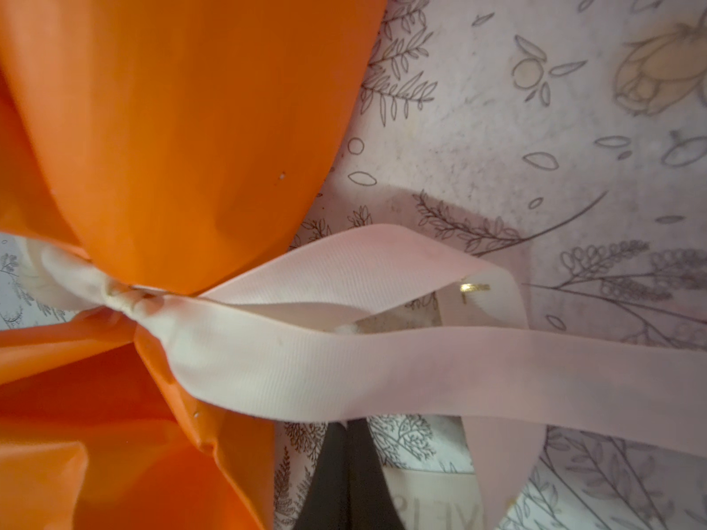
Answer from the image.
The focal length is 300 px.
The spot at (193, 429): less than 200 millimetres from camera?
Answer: Yes
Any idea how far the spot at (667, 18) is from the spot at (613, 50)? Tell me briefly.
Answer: Around 11 millimetres.
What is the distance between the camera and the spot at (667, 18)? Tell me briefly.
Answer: Somewhere near 72 millimetres.
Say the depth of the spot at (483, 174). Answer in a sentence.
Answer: The depth is 93 millimetres.
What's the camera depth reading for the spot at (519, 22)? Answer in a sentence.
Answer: It's about 84 millimetres away.
